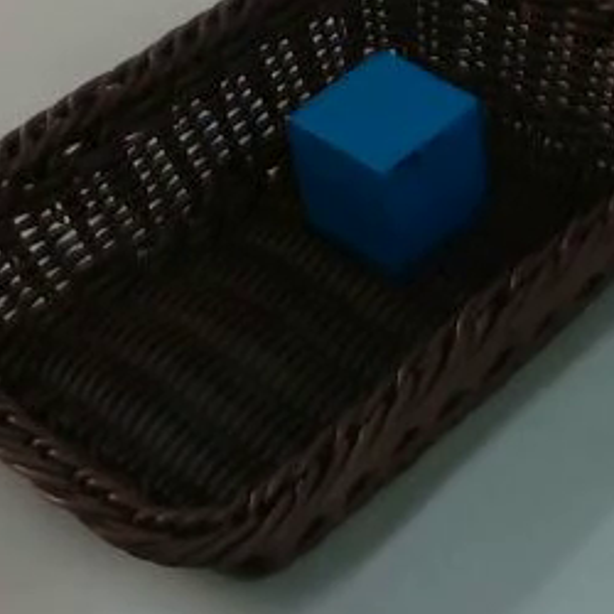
In the real world, how wide is the blue cube?
3.1 inches.
distance camera the blue cube
19.9 inches.
Give me the depth of the basket.
18.1 inches.
